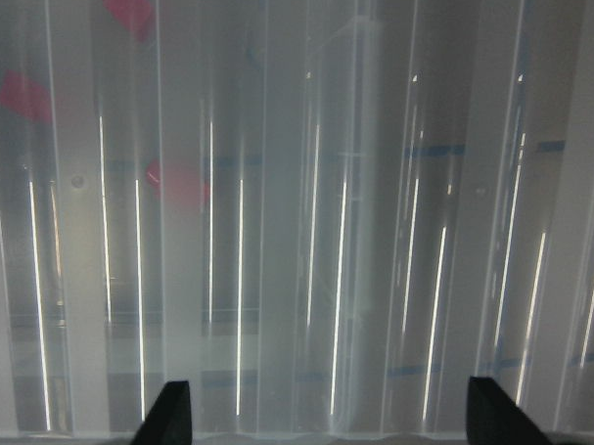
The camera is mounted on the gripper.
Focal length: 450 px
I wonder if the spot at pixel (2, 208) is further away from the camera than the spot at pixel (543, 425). no
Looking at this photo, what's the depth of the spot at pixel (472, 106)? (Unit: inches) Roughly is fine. 11
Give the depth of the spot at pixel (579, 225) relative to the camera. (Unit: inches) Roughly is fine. 12
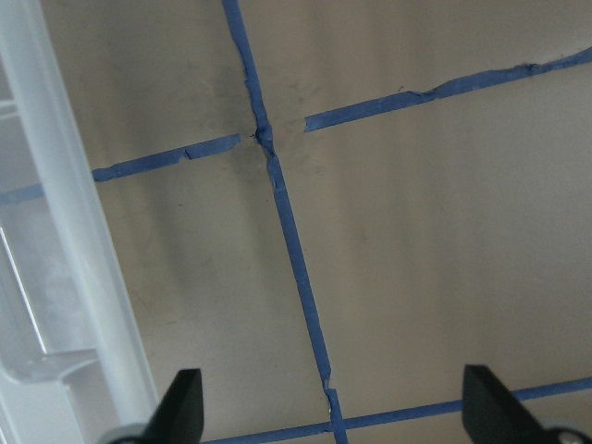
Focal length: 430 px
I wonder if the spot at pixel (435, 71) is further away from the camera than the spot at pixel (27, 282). no
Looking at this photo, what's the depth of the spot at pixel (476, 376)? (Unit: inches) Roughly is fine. 5
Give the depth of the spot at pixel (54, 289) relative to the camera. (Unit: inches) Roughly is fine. 13
